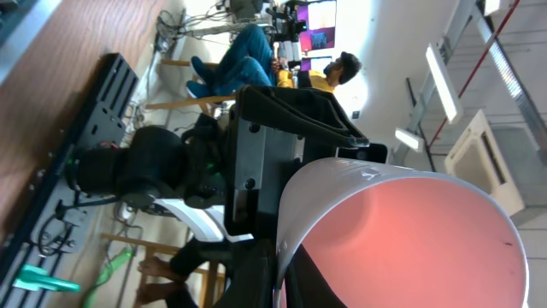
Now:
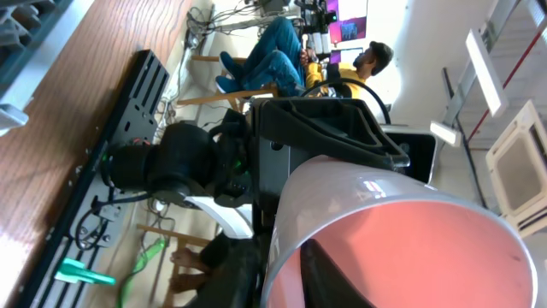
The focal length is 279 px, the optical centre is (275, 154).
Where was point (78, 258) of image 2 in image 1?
[39, 265]
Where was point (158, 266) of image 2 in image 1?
[124, 278]
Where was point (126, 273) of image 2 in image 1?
[89, 285]
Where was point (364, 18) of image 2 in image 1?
[333, 28]
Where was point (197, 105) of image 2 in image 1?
[166, 110]
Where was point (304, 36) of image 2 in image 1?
[275, 43]
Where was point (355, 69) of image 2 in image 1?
[324, 76]
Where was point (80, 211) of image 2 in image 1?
[43, 216]
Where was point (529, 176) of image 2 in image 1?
[481, 179]
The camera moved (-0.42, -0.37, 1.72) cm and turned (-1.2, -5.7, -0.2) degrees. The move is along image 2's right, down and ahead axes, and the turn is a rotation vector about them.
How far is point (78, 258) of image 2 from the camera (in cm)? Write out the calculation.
Match in image 1: (39, 265)
Lens distortion: small
Corrected for the turn = (39, 265) rotated by (1.2, 5.7, 0.2) degrees = (84, 250)
Parallax in y = 250 − 258 = -8 px, too small to triangulate
Depth by eye ≈ 31.9 cm
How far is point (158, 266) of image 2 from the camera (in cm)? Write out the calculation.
Match in image 1: (124, 278)
Lens distortion: small
Corrected for the turn = (124, 278) rotated by (1.2, 5.7, 0.2) degrees = (159, 265)
Parallax in x = 159 − 158 = 1 px, too small to triangulate
Depth by eye ≈ 181.5 cm
